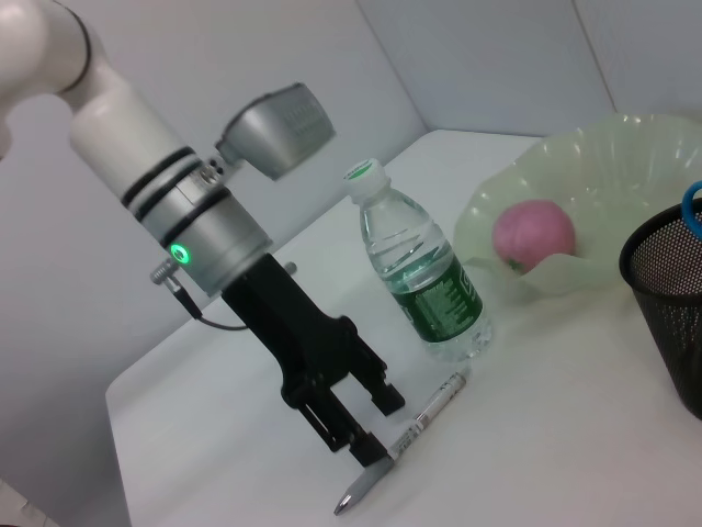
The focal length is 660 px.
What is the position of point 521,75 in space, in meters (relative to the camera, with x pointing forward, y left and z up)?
(0.744, -0.182, 0.212)

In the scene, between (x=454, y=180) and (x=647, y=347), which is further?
(x=454, y=180)

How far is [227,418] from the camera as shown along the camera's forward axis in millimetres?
666

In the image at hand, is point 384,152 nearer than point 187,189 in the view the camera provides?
No

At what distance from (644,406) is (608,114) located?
0.355 metres

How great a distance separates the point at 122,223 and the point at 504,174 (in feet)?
1.653

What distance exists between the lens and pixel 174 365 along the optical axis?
0.835m

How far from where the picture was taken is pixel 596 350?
1.564 feet

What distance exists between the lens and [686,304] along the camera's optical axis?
0.327 meters

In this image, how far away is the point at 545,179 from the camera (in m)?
0.642

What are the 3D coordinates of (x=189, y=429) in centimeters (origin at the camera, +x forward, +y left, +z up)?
(68.8, 17.4, -16.9)

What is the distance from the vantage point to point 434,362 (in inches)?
22.11

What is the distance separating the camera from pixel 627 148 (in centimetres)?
60.1

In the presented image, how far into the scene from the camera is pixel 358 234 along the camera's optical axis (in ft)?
2.809

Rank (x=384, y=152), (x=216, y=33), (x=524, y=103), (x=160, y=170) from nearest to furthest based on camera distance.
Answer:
(x=160, y=170) < (x=524, y=103) < (x=216, y=33) < (x=384, y=152)

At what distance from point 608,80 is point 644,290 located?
0.361 m

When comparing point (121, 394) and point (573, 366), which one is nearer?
point (573, 366)

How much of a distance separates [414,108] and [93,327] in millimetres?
558

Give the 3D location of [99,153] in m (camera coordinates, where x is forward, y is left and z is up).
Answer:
(0.428, 0.166, 0.072)

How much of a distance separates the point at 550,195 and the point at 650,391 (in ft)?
0.863

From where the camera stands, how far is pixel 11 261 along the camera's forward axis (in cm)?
82.7

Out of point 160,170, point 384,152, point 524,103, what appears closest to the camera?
point 160,170

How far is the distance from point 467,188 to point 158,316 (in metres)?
0.457
